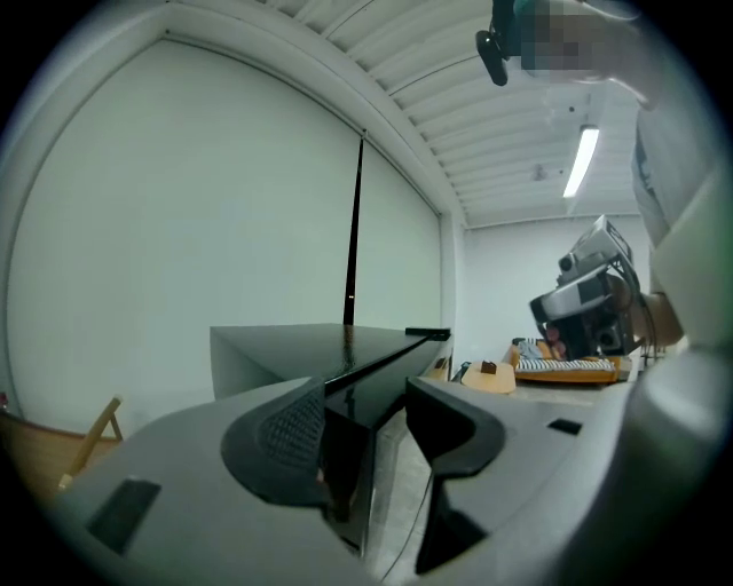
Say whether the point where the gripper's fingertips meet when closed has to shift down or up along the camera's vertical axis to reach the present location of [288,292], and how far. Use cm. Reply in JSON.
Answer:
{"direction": "up", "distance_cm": 5.9}

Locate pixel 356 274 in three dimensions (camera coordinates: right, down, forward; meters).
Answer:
(-0.064, -0.128, 1.128)

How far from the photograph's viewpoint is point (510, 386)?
1.180m

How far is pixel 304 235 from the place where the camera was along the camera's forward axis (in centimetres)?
87.0

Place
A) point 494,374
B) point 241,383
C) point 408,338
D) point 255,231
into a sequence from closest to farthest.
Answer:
point 241,383, point 408,338, point 255,231, point 494,374

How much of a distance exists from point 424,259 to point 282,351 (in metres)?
2.018

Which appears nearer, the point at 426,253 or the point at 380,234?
the point at 380,234

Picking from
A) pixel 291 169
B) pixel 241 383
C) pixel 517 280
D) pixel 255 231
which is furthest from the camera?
pixel 517 280

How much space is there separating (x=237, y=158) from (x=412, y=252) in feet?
5.348

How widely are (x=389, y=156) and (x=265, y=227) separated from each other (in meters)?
1.485

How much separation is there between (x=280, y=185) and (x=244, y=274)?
1.604 ft

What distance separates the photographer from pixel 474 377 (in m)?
1.488

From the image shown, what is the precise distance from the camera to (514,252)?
2634mm

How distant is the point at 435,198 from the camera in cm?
214.7

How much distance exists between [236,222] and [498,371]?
100.54 inches

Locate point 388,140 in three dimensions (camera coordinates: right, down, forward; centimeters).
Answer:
(20.8, -143.3, 129.0)

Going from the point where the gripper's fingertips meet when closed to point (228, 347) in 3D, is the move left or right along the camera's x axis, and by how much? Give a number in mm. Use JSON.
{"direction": "left", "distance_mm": 199}

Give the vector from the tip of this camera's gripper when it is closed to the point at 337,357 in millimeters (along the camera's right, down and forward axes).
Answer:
(-40, 18, 74)

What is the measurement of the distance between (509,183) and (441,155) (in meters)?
1.227

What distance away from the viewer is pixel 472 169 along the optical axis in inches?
72.27

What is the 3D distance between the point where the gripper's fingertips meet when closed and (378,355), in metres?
0.091

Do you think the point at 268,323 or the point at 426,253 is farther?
the point at 426,253

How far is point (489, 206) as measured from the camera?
8.469 feet

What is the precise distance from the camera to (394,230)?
150.1cm

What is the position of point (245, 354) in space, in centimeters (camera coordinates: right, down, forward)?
(-13.2, 6.7, 16.1)

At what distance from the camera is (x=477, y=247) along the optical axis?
10.167 feet

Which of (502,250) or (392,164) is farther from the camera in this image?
(502,250)
